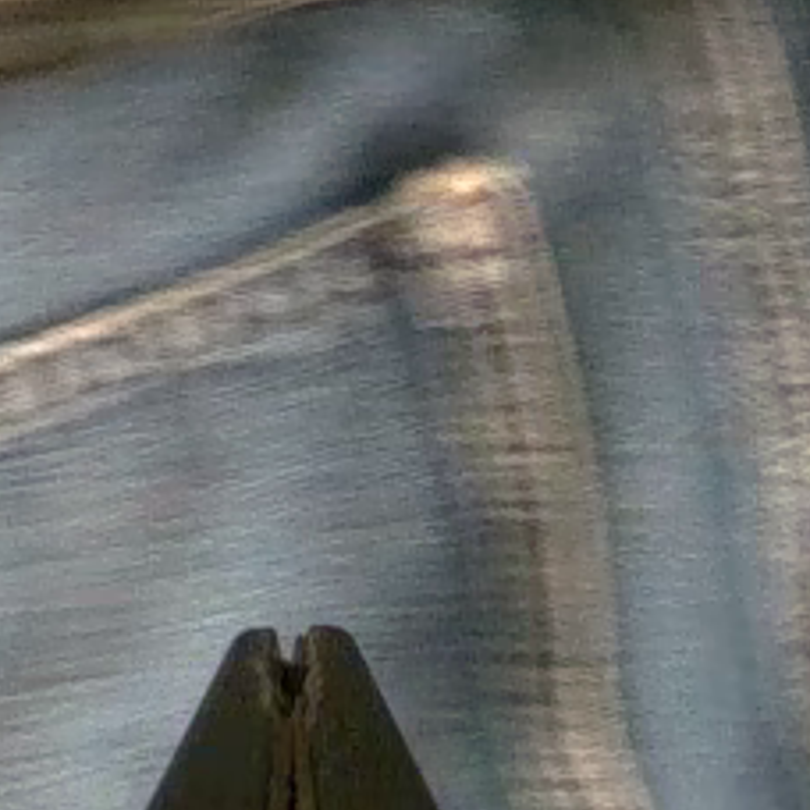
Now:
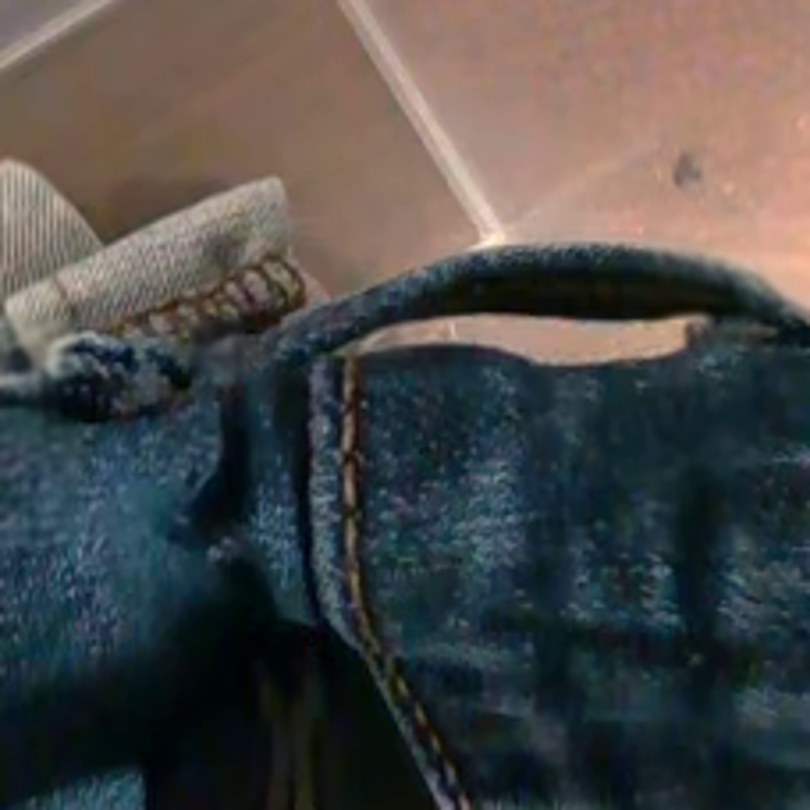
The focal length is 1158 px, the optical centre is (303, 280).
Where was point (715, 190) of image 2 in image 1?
out of view
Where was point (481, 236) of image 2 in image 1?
out of view
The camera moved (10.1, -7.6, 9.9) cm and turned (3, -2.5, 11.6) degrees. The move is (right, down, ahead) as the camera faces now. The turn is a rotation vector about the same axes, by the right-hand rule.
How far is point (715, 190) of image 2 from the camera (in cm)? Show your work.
In image 1: out of view, so can't triangulate
Estimated depth ≈ 20.6 cm
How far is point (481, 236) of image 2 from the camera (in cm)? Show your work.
In image 1: out of view, so can't triangulate
Estimated depth ≈ 20.0 cm
